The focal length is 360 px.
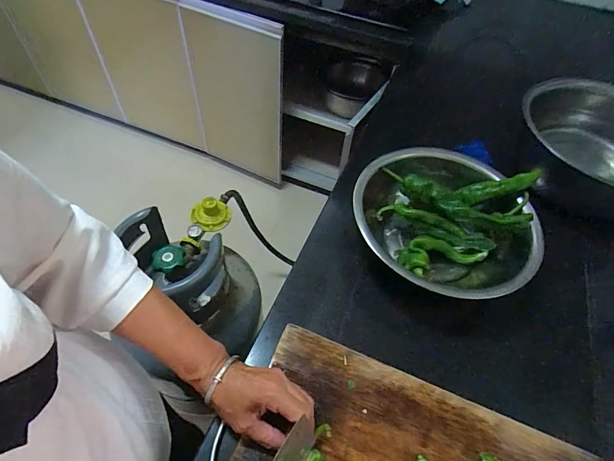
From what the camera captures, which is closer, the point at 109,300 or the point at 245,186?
the point at 109,300

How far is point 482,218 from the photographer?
517 mm

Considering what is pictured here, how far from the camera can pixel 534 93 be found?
680 mm

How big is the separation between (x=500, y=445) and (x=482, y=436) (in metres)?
0.02

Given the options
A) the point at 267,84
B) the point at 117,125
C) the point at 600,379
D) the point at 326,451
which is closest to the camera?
the point at 326,451

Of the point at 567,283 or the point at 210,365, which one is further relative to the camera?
the point at 567,283

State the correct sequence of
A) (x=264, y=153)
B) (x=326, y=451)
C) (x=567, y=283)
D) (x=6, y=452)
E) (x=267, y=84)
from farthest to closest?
(x=264, y=153) > (x=267, y=84) > (x=567, y=283) > (x=326, y=451) > (x=6, y=452)

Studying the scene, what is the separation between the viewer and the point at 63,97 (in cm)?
173.0

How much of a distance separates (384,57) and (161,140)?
3.645ft

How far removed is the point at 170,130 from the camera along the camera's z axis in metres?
1.68

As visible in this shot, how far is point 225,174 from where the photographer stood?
1.66 m

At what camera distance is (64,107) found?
5.883 feet

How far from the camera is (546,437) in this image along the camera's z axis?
40.0cm

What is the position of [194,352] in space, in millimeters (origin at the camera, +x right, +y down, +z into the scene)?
(-114, 124, 362)

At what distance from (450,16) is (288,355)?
143.0 cm

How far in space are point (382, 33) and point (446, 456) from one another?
1.11 m

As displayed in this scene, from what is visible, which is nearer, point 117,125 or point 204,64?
point 204,64

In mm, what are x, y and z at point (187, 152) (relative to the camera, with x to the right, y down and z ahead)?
(-565, -367, 1686)

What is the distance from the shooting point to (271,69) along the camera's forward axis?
1225 mm

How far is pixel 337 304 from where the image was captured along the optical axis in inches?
19.55

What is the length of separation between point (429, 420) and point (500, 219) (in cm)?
29.1

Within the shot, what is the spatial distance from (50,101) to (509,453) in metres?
2.26

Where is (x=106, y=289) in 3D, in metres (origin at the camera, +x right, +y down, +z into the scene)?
(-0.188, 0.055, 0.335)
